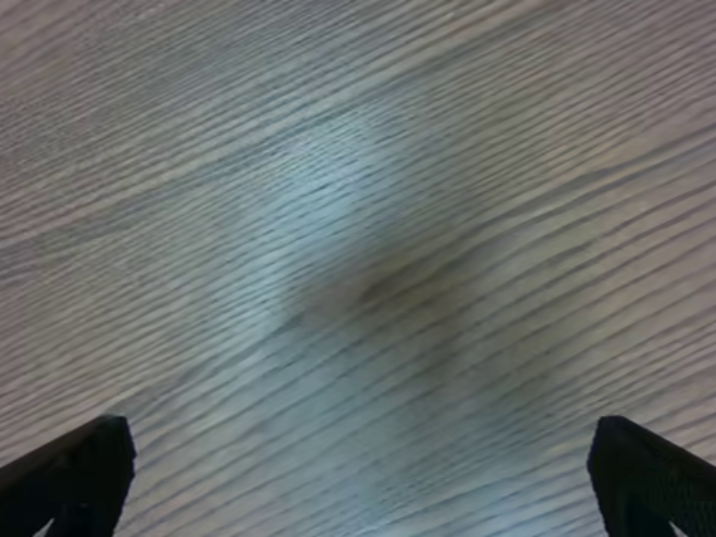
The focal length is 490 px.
So how far away from us is the surface at (440, 321) in this picture in cm? Return JSON.
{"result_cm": 24.8}
The surface at (291, 308) is how far from the camera in cm? Return JSON.
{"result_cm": 25.0}
Depth reading at the surface at (712, 482) in cm? Return JSON.
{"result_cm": 6.5}
Please report the distance between the lens and the surface at (504, 445). Answer in cm. Return JSON.
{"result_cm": 25.3}
What's the range from the camera to the surface at (509, 509) in cm? Return JSON.
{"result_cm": 25.6}
What's the range from the camera to the surface at (299, 258) in cm? Return JSON.
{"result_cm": 24.7}
